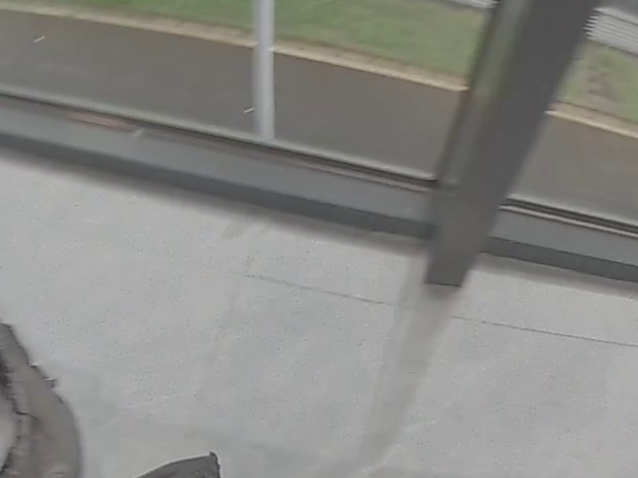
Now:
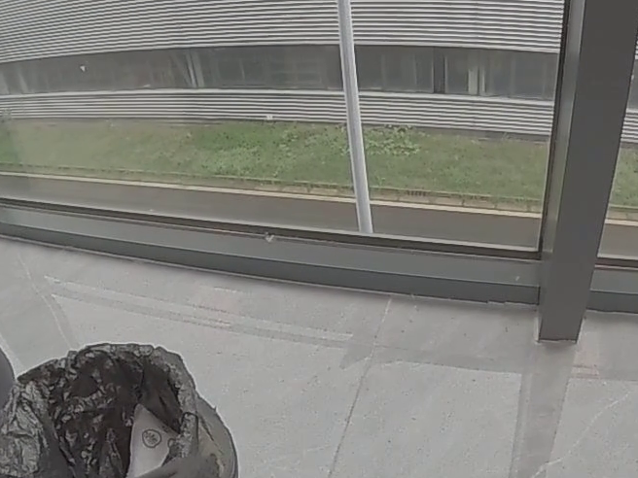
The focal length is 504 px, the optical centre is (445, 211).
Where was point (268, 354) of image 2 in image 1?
[128, 276]
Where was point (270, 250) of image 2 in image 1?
[136, 147]
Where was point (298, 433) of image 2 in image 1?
[156, 375]
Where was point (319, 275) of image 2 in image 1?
[189, 182]
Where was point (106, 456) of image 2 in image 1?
out of view
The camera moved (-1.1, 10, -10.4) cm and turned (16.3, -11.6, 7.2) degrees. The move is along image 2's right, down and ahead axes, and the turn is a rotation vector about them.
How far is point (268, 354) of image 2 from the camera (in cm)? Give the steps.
Match in image 1: (128, 276)
Lens distortion: too large to triangulate
Depth: about 76.4 cm
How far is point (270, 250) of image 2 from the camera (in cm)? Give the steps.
Match in image 1: (136, 147)
Lens distortion: too large to triangulate
Depth: about 91.1 cm
